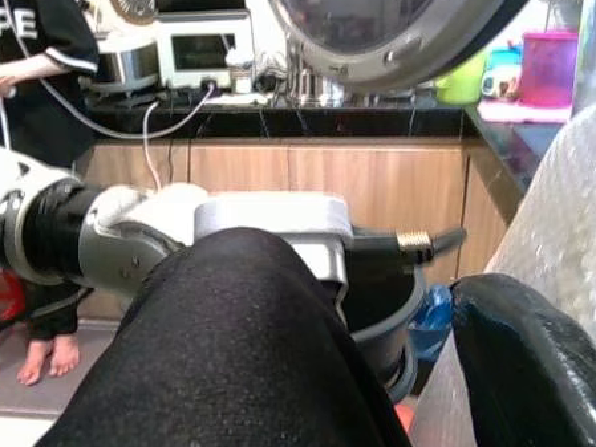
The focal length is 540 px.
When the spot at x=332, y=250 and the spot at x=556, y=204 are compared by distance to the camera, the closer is the spot at x=332, y=250.
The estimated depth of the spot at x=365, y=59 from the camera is 42.7 centimetres.
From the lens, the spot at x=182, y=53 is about 137.6 centimetres away.
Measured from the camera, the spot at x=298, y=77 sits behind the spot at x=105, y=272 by 105.0 centimetres.
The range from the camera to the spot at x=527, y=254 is 29.6 centimetres.
